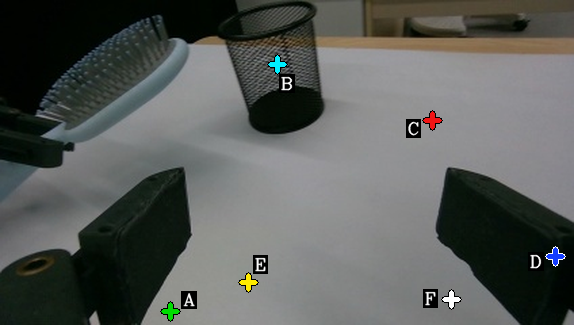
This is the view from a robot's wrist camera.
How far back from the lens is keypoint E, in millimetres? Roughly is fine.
179 mm
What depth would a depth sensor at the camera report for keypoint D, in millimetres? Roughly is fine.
61 mm
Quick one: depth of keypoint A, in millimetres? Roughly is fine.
174 mm
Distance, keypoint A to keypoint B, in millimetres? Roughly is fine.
196 mm
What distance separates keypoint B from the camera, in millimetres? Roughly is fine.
247 mm
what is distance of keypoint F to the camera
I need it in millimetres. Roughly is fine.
150 mm
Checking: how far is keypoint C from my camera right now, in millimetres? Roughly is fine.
261 mm
